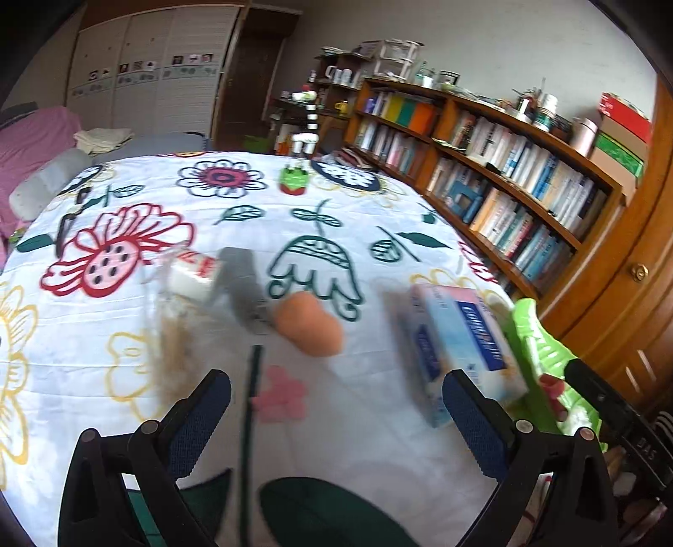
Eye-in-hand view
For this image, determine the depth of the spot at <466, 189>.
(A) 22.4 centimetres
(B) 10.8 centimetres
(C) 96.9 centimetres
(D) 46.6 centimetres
C
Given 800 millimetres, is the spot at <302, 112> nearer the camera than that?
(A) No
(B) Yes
A
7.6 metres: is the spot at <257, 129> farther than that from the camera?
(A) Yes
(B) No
B
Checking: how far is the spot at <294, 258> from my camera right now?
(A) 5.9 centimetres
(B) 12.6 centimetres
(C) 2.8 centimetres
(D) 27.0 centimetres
D
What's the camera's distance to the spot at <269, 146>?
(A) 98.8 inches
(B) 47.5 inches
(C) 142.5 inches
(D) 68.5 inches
A
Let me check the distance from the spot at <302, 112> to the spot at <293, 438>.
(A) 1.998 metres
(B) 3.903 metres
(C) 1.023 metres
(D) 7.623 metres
A
